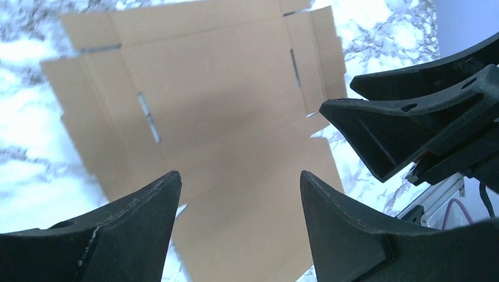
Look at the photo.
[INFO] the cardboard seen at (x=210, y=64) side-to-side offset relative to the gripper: left: 3.6 cm
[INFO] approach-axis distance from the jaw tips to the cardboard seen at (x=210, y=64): 15.9 cm
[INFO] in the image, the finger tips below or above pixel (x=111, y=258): above
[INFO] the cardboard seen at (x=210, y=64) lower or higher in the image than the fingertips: higher
